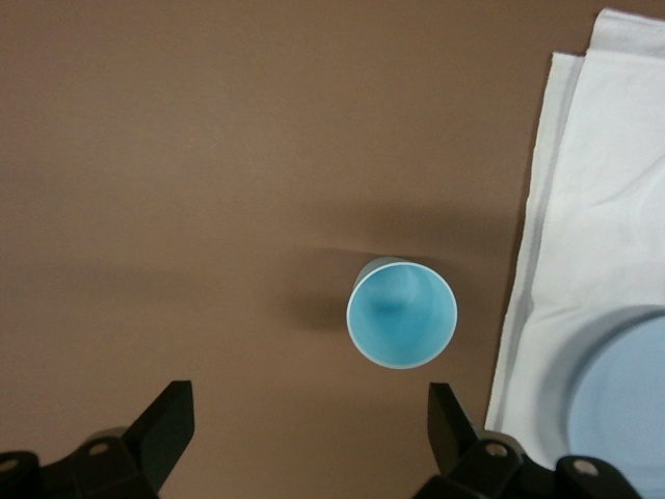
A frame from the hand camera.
Q1. So is the point at (390, 199) further from the camera than 60 cm, would you say?
A1. nope

Q2. At which pixel can you see the blue plate, and how far away, in centimetres?
A2. (622, 404), 37.2 cm

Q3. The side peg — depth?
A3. side peg not visible

